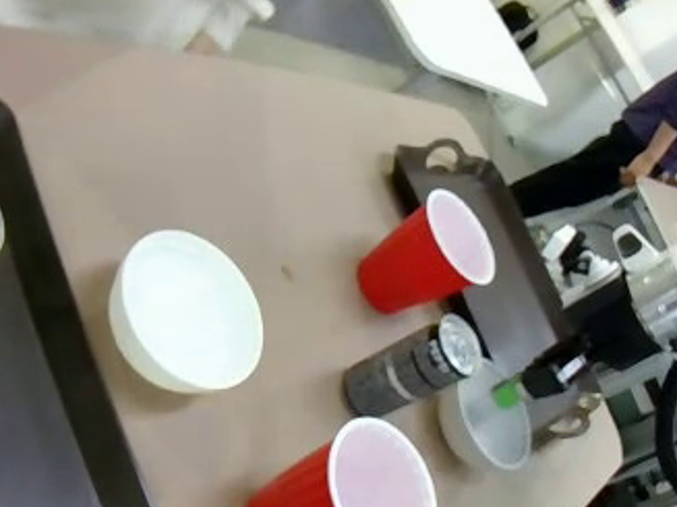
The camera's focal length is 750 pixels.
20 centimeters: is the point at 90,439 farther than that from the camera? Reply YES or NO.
YES.

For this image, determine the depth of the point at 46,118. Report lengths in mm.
Approximately 552 millimeters.

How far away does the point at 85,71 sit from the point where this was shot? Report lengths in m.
Approximately 0.613 meters.

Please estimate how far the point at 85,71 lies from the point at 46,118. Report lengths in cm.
Approximately 8.1 centimeters.

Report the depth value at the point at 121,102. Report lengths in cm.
Approximately 63.6 centimeters.

